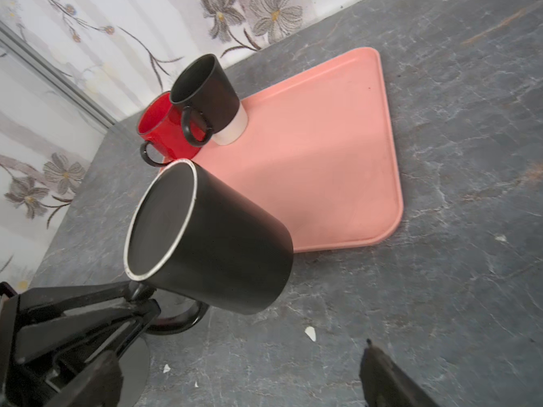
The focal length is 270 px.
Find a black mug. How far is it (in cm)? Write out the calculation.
Pixel: (202, 94)
Endpoints: (181, 118), (234, 90)
Apparent size = sqrt((234 - 181)**2 + (118 - 90)**2) = 60 px
Actual size ~ 8.8 cm
Distance from the camera = focal length * actual size / apparent size = 270 * 8.8 / 60 = 39.6 cm
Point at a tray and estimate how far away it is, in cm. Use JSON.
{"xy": [310, 160], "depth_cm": 33.9}
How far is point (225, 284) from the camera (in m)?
0.172
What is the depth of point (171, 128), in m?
0.441
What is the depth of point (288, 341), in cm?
25.9
